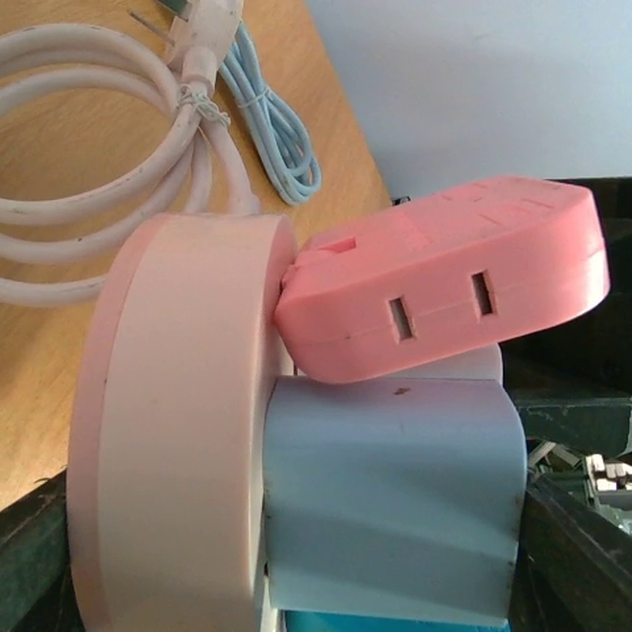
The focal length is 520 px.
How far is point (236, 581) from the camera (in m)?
0.073
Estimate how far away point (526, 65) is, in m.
0.595
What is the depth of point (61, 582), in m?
0.074
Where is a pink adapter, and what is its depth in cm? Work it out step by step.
Position in the image: (485, 262)
Opposite edges: (277, 322), (599, 228)
Size in pixels = √((599 − 277)² + (322 − 228)²) = 335 px
Actual size ≈ 5.2 cm
Depth = focal length × actual size ÷ size in pixels = 520 × 5.2 ÷ 335 = 8.1 cm
